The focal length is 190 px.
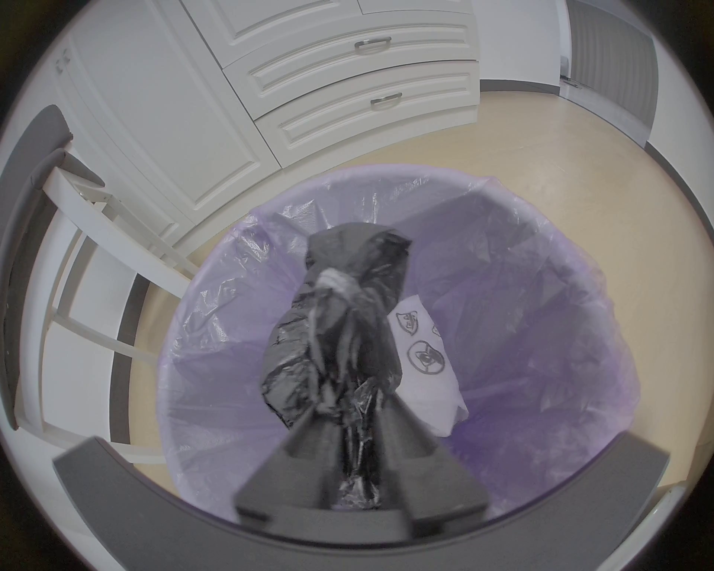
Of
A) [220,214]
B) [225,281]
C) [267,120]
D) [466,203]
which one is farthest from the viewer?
[220,214]

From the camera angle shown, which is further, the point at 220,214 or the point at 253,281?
the point at 220,214

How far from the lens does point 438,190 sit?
0.317 feet

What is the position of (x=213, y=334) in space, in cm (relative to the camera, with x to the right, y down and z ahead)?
(-10.1, 3.4, 11.4)

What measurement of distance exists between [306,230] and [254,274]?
50 mm

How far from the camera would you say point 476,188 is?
0.082 m

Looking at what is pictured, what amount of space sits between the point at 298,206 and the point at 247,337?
10.3 centimetres

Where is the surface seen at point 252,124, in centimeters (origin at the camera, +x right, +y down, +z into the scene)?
(-30.3, -46.8, 41.4)

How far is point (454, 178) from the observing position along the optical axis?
89 millimetres

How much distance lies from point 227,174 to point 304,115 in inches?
12.16

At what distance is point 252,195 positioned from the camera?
1.988 ft

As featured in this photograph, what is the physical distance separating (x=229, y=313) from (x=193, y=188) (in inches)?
26.78

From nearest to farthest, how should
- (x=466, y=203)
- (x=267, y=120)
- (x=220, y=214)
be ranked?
1. (x=466, y=203)
2. (x=267, y=120)
3. (x=220, y=214)

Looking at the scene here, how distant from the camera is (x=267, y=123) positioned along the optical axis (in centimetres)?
42.9

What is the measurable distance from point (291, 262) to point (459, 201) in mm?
117

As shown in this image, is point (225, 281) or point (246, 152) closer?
point (225, 281)

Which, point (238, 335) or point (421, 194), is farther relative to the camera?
point (238, 335)

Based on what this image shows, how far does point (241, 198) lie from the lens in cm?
59.9

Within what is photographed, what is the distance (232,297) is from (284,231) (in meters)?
0.060

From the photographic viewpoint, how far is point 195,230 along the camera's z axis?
61.0 cm

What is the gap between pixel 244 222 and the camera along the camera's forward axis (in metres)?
0.122

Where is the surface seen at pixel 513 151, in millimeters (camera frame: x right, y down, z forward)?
(504, -435, 434)

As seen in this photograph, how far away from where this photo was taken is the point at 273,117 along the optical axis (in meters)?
0.419
